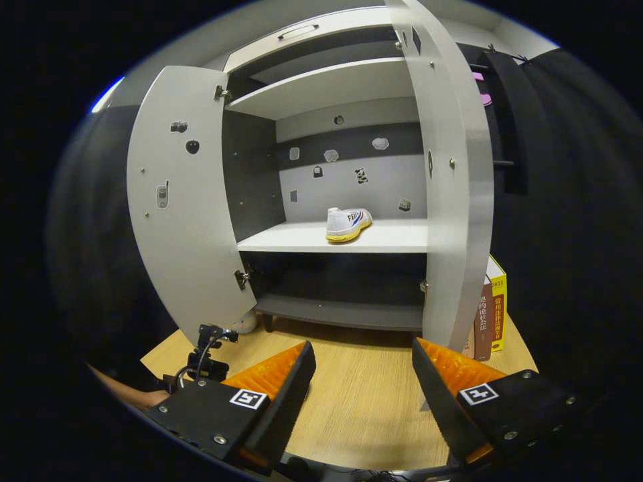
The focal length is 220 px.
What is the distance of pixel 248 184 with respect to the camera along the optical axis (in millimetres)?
602

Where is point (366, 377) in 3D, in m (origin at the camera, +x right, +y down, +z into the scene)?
(0.093, 0.378, 0.412)

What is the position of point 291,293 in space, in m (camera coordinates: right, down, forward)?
(-0.101, 0.191, 0.673)

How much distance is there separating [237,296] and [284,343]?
8.67 inches

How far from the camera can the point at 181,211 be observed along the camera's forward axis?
1.326 ft

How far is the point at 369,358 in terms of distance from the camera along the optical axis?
47.8cm

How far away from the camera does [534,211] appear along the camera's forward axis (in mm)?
428

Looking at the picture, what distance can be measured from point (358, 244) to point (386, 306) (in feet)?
0.771

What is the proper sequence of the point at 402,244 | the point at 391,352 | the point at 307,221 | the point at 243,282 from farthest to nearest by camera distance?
the point at 307,221 → the point at 243,282 → the point at 391,352 → the point at 402,244

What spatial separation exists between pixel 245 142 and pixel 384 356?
79.3 centimetres

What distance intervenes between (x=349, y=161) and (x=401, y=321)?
54.2cm

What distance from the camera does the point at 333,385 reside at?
41.7cm

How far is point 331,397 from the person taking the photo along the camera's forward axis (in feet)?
1.234

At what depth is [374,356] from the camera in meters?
0.478

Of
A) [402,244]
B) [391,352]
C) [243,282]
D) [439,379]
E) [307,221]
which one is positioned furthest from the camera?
[307,221]

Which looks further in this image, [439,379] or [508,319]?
[508,319]

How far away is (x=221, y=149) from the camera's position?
47.9 cm

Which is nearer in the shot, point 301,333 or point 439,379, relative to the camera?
point 439,379

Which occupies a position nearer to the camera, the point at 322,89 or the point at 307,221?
the point at 322,89

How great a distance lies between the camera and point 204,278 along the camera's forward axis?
0.470 m

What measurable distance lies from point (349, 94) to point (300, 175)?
344mm

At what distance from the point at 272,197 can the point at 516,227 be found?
0.834 metres

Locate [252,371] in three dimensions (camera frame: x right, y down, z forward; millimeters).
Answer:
(-46, 87, 101)
